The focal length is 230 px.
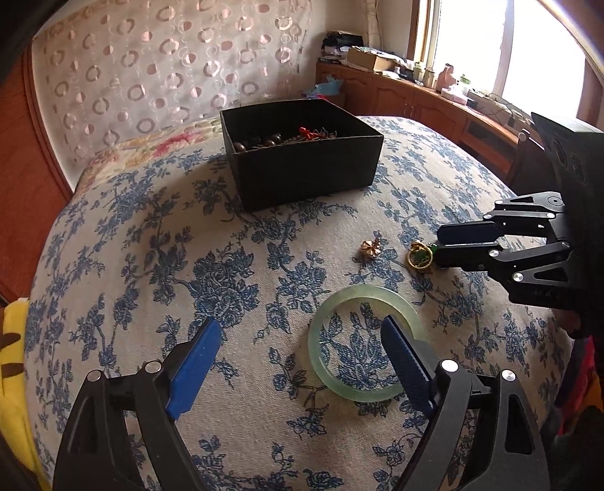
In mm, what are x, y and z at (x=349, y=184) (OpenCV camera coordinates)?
(44, -67, 205)

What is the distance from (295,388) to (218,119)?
130.8cm

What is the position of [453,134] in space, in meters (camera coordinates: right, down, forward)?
(0.865, -0.698, 0.974)

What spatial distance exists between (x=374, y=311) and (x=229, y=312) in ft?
0.296

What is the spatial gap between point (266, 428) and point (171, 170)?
277 mm

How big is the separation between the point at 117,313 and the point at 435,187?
1.082 ft

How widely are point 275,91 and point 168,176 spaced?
2.019 meters

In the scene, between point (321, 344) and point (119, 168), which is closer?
point (321, 344)

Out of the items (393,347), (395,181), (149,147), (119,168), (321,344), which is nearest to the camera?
(393,347)

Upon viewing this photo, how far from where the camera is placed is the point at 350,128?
0.212 metres

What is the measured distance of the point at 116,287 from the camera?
5.49 inches

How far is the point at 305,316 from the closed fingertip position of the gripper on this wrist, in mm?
6

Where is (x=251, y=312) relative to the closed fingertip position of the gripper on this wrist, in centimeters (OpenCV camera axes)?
(-3.0, -0.1, 0.6)

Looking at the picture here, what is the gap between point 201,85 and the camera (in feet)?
4.530

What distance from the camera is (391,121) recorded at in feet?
1.188

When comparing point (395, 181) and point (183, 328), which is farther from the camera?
point (395, 181)

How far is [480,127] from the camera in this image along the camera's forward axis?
805 millimetres

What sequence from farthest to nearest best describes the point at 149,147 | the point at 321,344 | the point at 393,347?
the point at 149,147 → the point at 321,344 → the point at 393,347

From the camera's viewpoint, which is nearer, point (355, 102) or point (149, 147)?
point (149, 147)

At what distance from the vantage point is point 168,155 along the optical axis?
26.1 cm

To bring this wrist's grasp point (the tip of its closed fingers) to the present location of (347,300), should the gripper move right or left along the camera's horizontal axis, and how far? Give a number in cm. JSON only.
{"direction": "right", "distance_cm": 2.9}

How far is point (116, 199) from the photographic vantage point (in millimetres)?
208

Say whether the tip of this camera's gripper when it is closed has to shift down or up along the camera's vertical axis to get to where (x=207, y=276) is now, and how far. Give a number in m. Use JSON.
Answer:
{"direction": "up", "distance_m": 0.021}

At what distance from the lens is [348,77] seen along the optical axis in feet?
4.693

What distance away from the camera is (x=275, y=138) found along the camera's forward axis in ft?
0.762

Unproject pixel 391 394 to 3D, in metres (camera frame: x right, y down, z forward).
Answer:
(0.049, 0.075, 0.104)

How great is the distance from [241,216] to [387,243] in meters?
0.121
